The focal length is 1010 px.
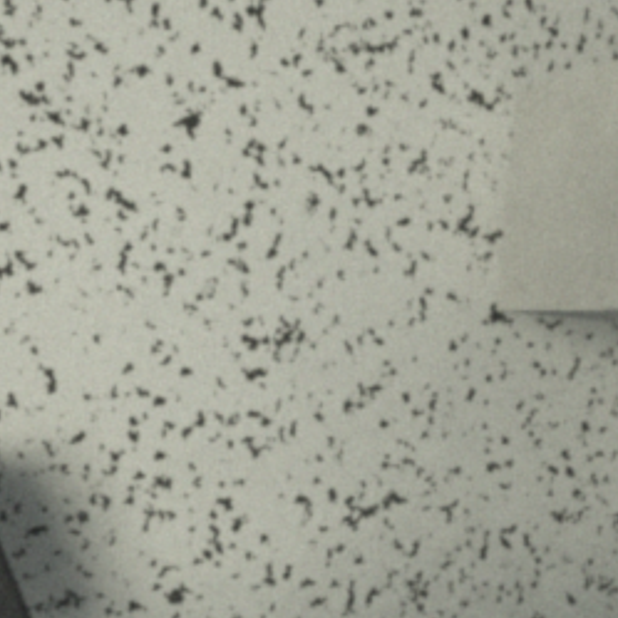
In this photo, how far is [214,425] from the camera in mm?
194

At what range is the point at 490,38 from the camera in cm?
22.3

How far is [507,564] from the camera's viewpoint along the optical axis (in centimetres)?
22.6

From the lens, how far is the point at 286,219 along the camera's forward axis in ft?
0.660

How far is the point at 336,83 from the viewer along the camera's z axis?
206mm

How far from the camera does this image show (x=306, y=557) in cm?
20.3

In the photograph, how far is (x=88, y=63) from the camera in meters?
0.184

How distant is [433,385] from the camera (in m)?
0.217
